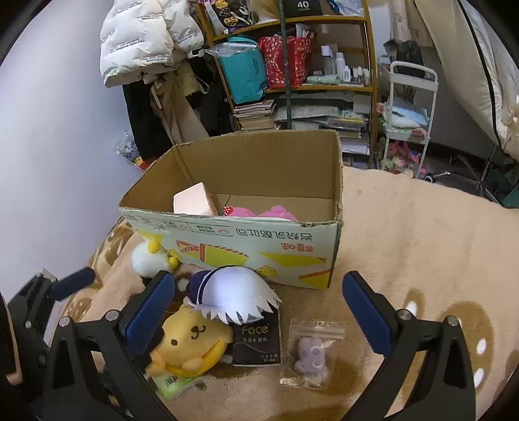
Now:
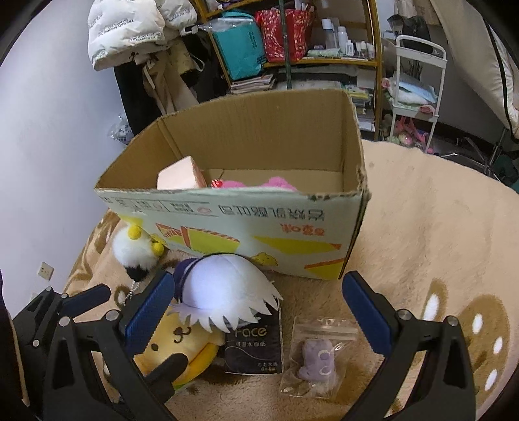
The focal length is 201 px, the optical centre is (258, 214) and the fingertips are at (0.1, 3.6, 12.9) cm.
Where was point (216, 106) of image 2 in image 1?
[226, 140]
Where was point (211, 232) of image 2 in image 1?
[226, 248]
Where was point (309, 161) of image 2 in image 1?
[305, 190]
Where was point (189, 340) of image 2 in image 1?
[204, 337]
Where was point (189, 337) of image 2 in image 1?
[204, 334]
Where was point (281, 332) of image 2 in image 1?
[280, 331]
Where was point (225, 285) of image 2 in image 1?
[239, 289]
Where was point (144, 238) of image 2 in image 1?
[161, 253]
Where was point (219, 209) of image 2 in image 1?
[236, 231]
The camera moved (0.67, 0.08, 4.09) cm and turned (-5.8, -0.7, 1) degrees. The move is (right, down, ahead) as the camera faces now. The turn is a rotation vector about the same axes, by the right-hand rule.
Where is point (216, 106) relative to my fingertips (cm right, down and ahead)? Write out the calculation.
In image 1: (226, 140)
Lens distortion: too large to triangulate
Estimated depth ≈ 20.2 cm
Right of the camera ≈ -4.9 cm
Down from the camera ≈ -12.4 cm
Offset = (right, down, depth) − fingertips = (-4.9, -12.4, 20.2) − (0.1, 3.6, 12.9) = (-5.0, -16.0, 7.3) cm
If I closed now, would that point be between the fingertips? no
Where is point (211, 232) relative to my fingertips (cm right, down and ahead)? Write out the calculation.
In image 1: (226, 248)
Lens distortion: small
Corrected for the turn = (226, 248) rotated by (5.8, 0.7, -1) degrees = (229, 228)
Shift in x = 229 − 211 = 18 px
Pixels from centre = 229 − 258 = -29 px
Depth = (focal length × move right − pixels from centre × move ahead) ÷ shift = (201 × 0.67 − (-29) × 4.09) ÷ 18 = (134.67 − (-118.61)) ÷ 18 = 253.28 ÷ 18 = 14.1 cm
Right of the camera = (x − centre x) × depth ÷ focal length = (211 − 258) × 14.1 ÷ 201 = -3.3 cm
Down from the camera = (y − centre y) × depth ÷ focal length = (232 − 214) × 14.1 ÷ 201 = 1.3 cm
Offset = (right, down, depth) − fingertips = (-3.3, 1.3, 14.1) − (0.1, 3.6, 12.9) = (-3.4, -2.3, 1.2) cm
If I closed now, would that point be between the fingertips? no
